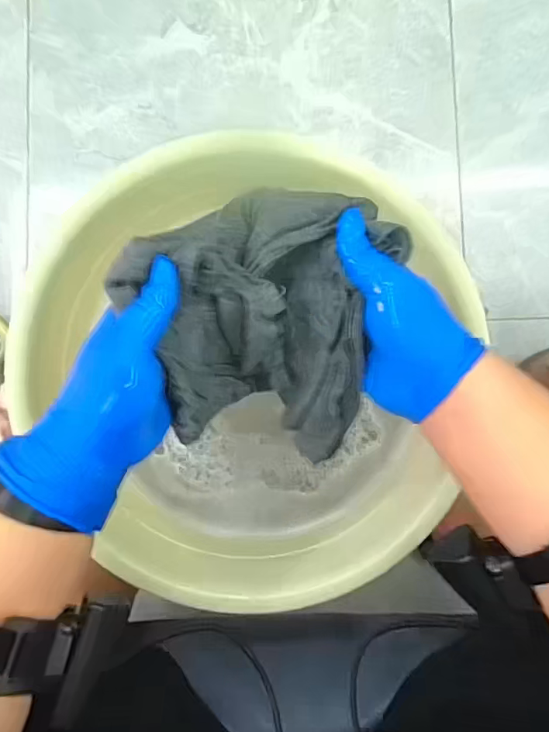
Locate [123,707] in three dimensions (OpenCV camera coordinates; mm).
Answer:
(-121, 274, 367)

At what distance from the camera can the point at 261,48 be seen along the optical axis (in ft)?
3.01

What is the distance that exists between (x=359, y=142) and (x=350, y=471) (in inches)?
27.77

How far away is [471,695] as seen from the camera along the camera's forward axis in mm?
388

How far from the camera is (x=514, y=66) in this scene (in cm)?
92.5

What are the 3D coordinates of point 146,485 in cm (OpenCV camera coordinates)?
(-13.8, 12.9, 49.1)

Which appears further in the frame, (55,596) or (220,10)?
(220,10)

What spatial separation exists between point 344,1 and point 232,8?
230mm

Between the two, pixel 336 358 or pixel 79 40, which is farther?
pixel 79 40

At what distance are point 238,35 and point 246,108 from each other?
0.16 m

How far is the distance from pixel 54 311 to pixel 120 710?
34.0 centimetres

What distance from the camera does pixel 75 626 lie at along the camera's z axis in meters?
0.30

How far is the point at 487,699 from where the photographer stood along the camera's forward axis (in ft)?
1.25

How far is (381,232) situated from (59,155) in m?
0.84

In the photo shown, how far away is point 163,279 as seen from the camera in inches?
11.19

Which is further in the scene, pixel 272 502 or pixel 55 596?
pixel 272 502

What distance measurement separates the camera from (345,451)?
1.609 ft

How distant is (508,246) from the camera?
909 millimetres

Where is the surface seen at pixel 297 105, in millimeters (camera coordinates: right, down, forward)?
(45, -514, 903)

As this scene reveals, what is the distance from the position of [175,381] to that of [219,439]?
0.646 feet

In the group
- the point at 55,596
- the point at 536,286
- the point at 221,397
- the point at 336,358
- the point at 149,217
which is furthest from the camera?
the point at 536,286

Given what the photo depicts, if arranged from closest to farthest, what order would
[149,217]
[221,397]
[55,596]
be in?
1. [55,596]
2. [221,397]
3. [149,217]

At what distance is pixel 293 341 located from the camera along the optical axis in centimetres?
37.6
